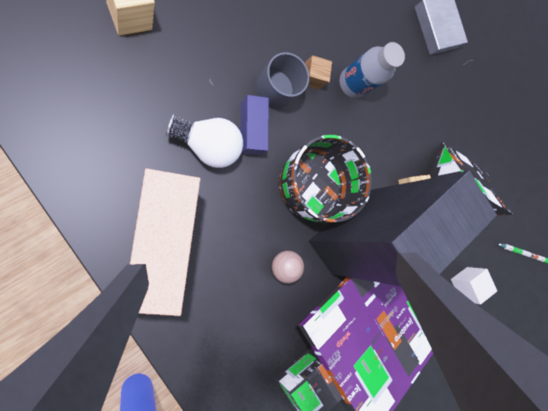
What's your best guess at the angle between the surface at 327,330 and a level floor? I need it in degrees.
14 deg.
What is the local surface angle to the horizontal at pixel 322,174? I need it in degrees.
0 deg.
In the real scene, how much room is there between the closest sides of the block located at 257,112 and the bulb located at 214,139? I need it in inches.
0.2 inches.
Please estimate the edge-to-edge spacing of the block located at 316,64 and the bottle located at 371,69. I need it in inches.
1.1 inches.
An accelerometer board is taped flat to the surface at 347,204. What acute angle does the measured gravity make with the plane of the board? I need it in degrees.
6 deg.
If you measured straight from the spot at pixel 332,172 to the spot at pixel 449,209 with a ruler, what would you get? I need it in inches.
7.6 inches.
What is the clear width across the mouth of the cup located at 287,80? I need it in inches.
2.0 inches.
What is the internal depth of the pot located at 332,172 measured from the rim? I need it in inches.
2.5 inches.
